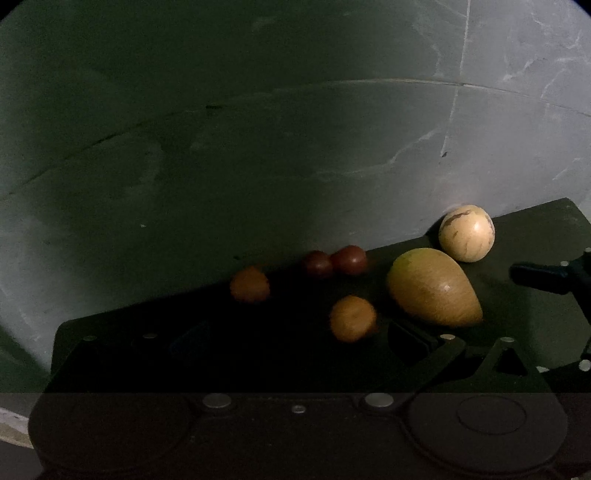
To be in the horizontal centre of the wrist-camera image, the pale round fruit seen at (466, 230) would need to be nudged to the left.
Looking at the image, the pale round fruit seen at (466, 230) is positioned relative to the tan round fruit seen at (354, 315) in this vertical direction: up.
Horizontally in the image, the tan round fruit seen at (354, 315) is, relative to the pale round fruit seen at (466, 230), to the left.
